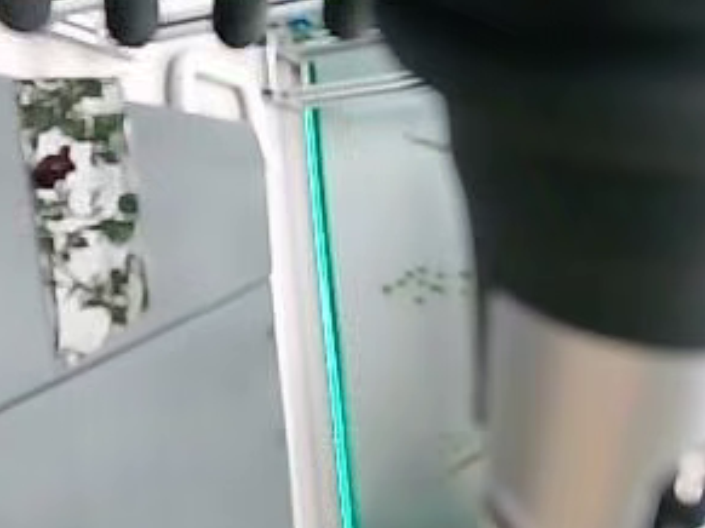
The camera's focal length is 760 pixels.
Query: Is the separation between the spot at <672, 85> and the camera under 13 centimeters?
A: Yes B: No
Result: A
Query: Guess how far the spot at <512, 192> is from the lens.
A: 13 centimeters B: 7 centimeters
Result: B
Query: Ranking the spot at <236, 3> and the spot at <485, 83> by distance from the camera, which comes out farther?
A: the spot at <236, 3> B: the spot at <485, 83>
Result: A
Query: What's the as-the-crow-flies distance from the spot at <236, 3> to the spot at <614, 318>?
A: 7 centimeters B: 12 centimeters
Result: B
Query: the depth at the spot at <526, 219>?
A: 7 centimeters B: 14 centimeters C: 4 centimeters D: 27 centimeters
Result: A
Query: Depth estimate for the spot at <614, 318>, please.
A: 7 centimeters B: 2 centimeters C: 4 centimeters D: 14 centimeters
Result: A
Query: What's the range from the camera to the spot at <505, 308>?
A: 25 centimeters B: 8 centimeters C: 14 centimeters
Result: B
